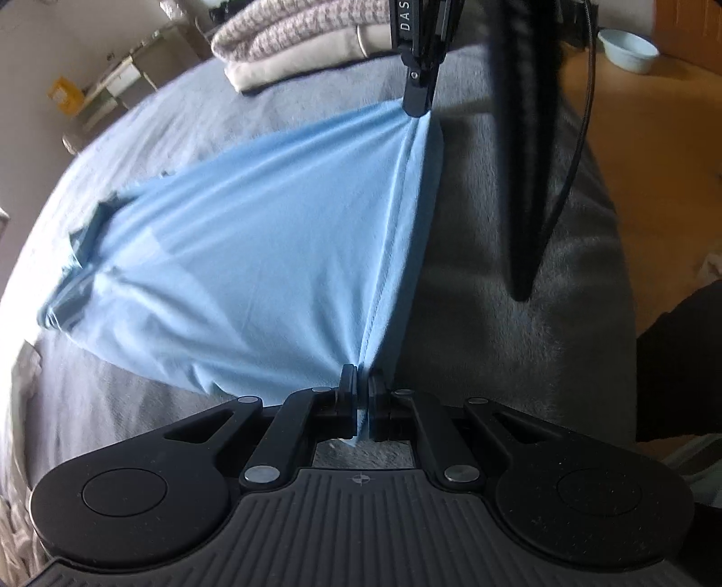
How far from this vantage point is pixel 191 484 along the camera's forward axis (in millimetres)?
54

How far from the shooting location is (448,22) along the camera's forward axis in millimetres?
164

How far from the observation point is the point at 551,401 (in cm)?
14.5

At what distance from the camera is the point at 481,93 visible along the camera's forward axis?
0.256 meters

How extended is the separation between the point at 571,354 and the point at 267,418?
0.148 m

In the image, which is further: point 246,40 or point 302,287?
point 246,40

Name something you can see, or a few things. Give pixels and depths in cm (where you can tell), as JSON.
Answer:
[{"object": "grey bed", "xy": [497, 317], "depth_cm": 17.3}, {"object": "dark cable", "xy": [577, 151]}, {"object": "light blue shirt", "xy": [252, 253], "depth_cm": 25.9}]

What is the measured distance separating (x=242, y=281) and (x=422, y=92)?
0.651 feet

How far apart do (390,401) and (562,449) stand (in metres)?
0.059

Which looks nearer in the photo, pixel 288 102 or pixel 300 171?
pixel 300 171

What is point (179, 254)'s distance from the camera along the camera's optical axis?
0.297m

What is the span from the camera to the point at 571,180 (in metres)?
0.193

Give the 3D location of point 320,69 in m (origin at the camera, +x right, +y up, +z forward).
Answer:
(-0.058, 0.310, 0.380)

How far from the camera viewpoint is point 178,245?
0.305 meters

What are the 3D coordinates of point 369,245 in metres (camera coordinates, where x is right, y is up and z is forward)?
(0.004, 0.036, 0.219)

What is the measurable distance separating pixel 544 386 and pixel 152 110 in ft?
3.284

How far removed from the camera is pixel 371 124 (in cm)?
26.8

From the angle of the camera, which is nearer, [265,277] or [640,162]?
[265,277]
